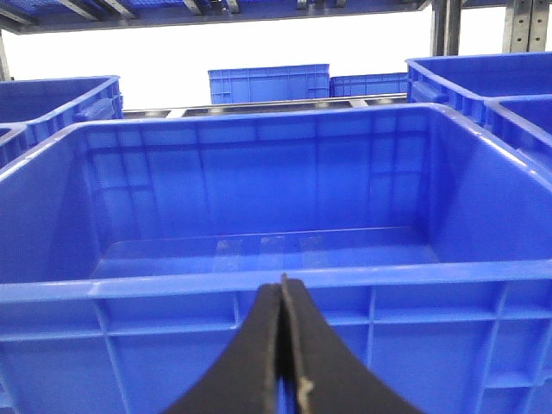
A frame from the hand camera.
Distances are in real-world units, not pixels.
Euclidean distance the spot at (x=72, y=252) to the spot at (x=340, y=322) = 346 mm.
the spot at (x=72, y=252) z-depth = 457 mm.
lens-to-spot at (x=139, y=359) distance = 231 mm.
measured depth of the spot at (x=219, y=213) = 538 mm.
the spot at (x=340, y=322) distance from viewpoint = 216 mm.
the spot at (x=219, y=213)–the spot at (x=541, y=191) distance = 352 mm.
